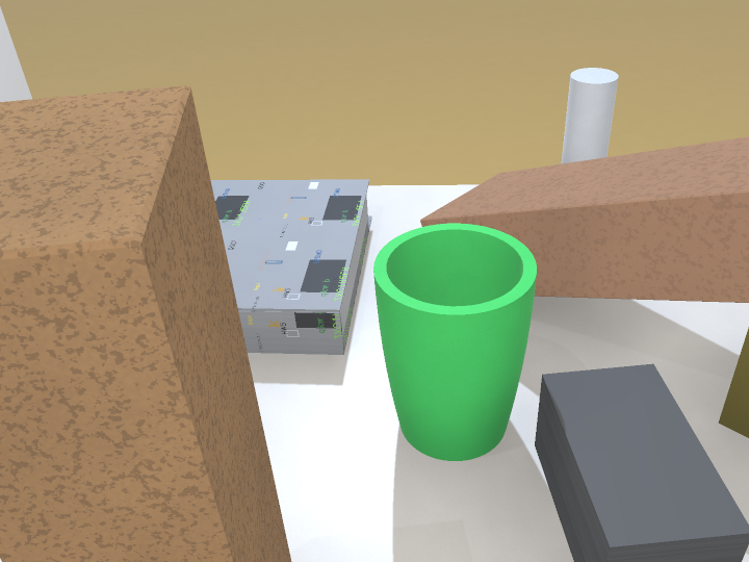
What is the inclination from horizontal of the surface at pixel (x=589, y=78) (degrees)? 1
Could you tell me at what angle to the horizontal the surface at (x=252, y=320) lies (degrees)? 90
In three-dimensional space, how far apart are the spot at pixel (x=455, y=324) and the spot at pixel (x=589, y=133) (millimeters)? 215
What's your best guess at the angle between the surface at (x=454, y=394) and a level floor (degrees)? 85
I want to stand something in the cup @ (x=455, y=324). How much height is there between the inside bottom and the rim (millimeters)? 71
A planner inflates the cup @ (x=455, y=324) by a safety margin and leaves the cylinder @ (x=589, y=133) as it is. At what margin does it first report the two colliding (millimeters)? 161
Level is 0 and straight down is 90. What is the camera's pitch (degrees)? 35
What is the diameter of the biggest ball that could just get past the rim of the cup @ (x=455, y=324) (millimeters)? 46
